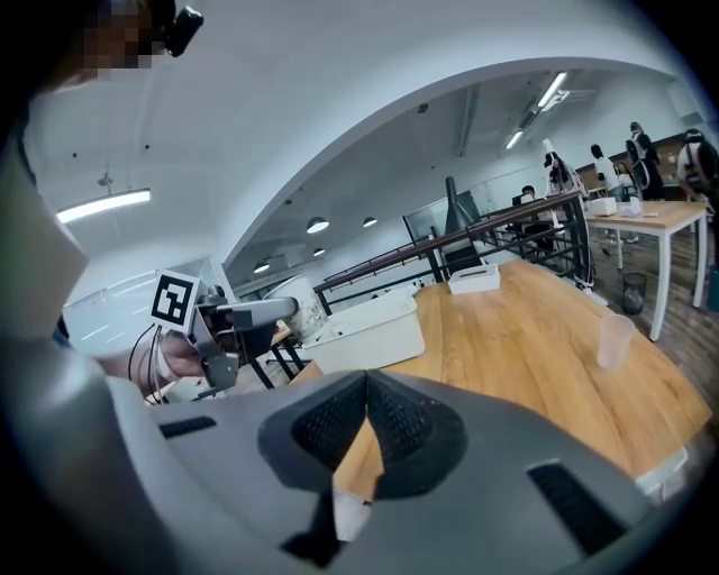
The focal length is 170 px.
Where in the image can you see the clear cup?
(612, 339)

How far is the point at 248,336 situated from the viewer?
209mm

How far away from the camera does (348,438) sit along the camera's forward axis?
8.4 cm

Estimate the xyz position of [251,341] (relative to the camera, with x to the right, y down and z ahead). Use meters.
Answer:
(-0.171, 0.085, 0.213)

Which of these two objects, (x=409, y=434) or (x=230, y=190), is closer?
(x=409, y=434)

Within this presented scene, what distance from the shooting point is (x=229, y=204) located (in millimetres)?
2115

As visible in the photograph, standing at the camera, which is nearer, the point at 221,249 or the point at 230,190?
the point at 230,190

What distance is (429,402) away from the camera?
0.06 metres

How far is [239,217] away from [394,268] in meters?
5.78

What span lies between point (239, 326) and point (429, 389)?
0.21 meters

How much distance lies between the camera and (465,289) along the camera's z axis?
2.233 feet

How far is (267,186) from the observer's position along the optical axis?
5.552 ft

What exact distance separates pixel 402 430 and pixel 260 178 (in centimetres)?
256.3

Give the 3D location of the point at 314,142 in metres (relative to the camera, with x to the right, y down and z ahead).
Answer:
(-0.512, -1.375, 1.307)

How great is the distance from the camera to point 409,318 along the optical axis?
41.4 cm

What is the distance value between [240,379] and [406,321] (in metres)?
3.51

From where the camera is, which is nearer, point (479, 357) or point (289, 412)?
point (289, 412)

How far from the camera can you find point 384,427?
0.09 meters
